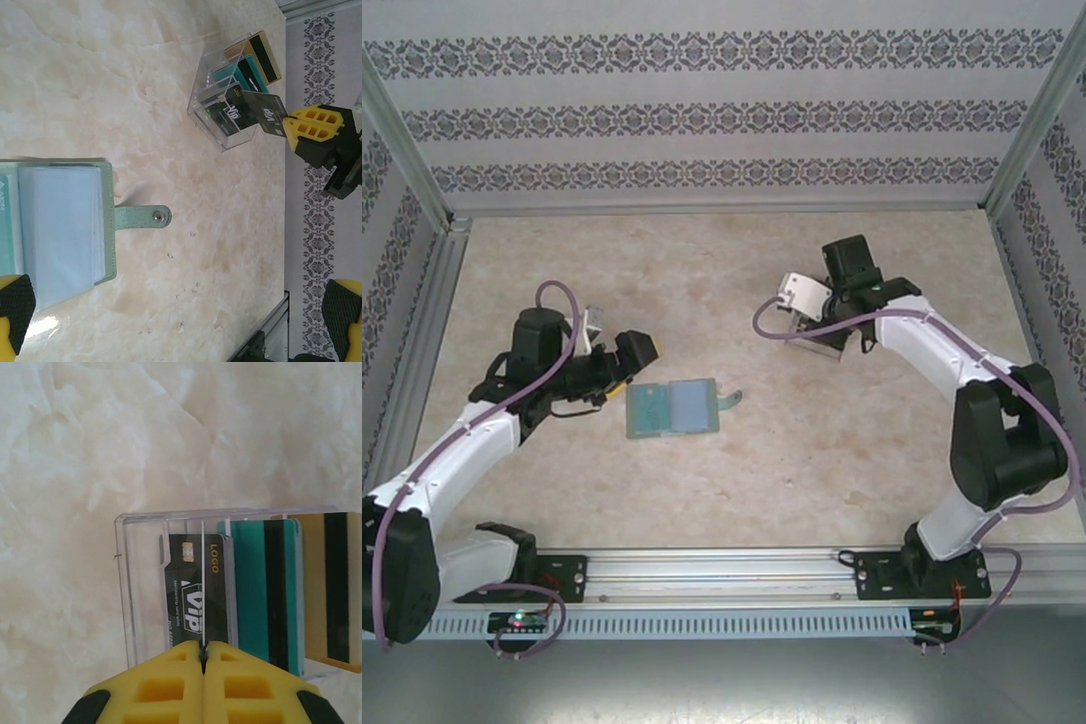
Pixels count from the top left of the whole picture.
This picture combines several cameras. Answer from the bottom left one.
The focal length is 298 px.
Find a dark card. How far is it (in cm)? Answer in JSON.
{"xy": [188, 596], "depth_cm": 17.0}
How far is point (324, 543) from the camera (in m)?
0.165
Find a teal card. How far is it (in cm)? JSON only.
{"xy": [259, 588], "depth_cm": 16.3}
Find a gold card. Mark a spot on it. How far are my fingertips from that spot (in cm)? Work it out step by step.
Where the fingertips would meet: at (205, 658), depth ≈ 9.3 cm
Gold card: at (335, 588), depth ≈ 16.4 cm
Ahead = object depth − fingertip depth = 16.4 − 9.3 = 7.1 cm
Right of the fingertips ≈ 7.3 cm
Down from the fingertips ≈ -1.2 cm
Distance = √(ahead² + right² + down²) = √(7.1² + 7.3² + (-1.2)²) = 10.3 cm
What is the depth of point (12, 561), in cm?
16.1
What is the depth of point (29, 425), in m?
0.160
